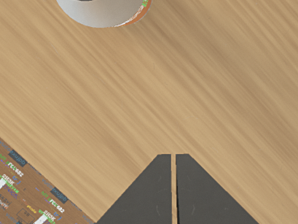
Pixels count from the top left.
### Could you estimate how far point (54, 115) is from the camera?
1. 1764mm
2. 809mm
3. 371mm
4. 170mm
3

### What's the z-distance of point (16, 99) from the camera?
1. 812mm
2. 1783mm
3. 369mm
3

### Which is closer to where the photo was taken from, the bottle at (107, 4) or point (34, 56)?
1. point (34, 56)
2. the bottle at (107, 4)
2

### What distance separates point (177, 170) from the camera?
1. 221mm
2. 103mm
2

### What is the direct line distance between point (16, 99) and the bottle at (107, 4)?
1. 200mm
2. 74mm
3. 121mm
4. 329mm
1

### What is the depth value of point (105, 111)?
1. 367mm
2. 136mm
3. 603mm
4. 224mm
1

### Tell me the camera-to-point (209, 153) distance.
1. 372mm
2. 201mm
1

